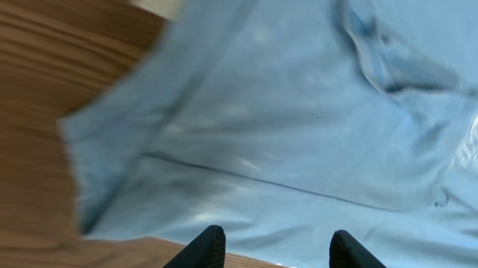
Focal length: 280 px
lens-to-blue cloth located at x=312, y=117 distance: 20.3 cm
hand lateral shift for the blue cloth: Right: 2.4 cm
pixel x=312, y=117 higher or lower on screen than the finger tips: Higher
